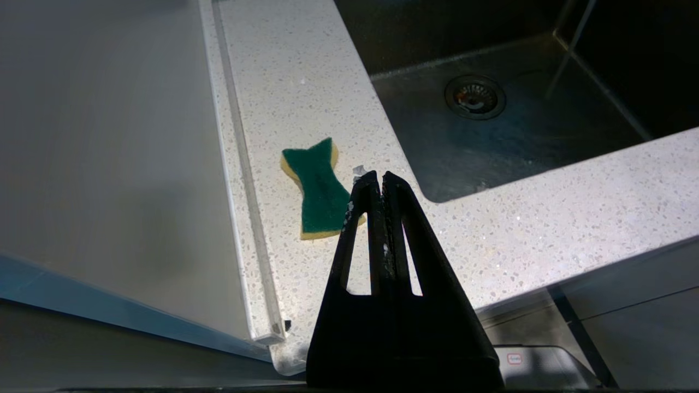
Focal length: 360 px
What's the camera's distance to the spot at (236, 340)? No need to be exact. 23 cm
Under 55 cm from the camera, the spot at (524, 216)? Yep
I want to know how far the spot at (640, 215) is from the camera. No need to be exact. 32 cm
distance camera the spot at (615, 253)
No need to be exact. 30 cm
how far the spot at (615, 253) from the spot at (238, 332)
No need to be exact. 31 cm
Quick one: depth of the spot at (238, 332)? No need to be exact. 23 cm
